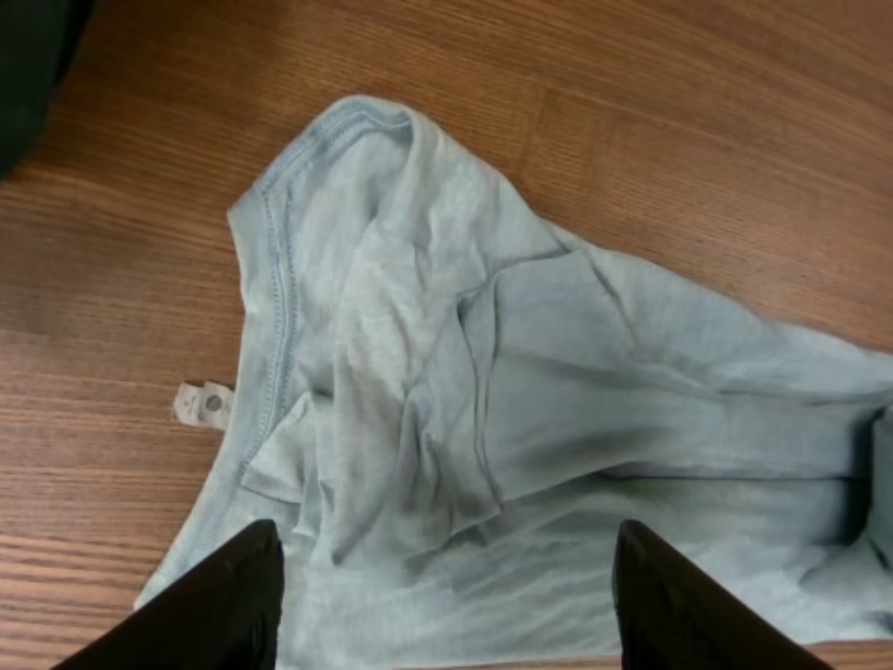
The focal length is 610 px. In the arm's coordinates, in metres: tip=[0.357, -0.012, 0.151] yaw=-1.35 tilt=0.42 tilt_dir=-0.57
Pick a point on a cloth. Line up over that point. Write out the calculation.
Cloth: at (508, 393)
Where the gripper would land: (329, 355)
Offset right in the image: about 0.082 m
Offset up in the image: about -0.023 m
Image right, in the arm's axes = (cos(yaw), sin(yaw)) = (cos(-1.35), sin(-1.35)) = (0.219, -0.976)
Image up, in the arm's axes = (-sin(yaw), cos(yaw)) = (0.976, 0.219)
Move = offset right * image right + offset up * image up = 0.082 * (0.219, -0.976) + (-0.023) * (0.976, 0.219) = (-0.004, -0.085) m
Goal = tip + move = (0.357, -0.012) + (-0.004, -0.085) = (0.353, -0.097) m
Distance to move = sqrt((-0.004)^2 + (-0.085)^2) = 0.085 m
Already lined up (within 0.02 m)? 0.085 >= 0.02, so no
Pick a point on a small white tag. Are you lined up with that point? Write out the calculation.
Small white tag: at (201, 408)
Where the gripper would land: (329, 355)
Offset right in the image: about -0.050 m
Offset up in the image: about -0.019 m
Image right, in the arm's axes = (cos(yaw), sin(yaw)) = (cos(-1.35), sin(-1.35)) = (0.219, -0.976)
Image up, in the arm's axes = (-sin(yaw), cos(yaw)) = (0.976, 0.219)
Move = offset right * image right + offset up * image up = -0.050 * (0.219, -0.976) + (-0.019) * (0.976, 0.219) = (-0.029, 0.045) m
Goal = tip + move = (0.357, -0.012) + (-0.029, 0.045) = (0.328, 0.033) m
Distance to move = sqrt((-0.029)^2 + 0.045^2) = 0.054 m
Lined up (within 0.02 m)? 0.054 >= 0.02, so no
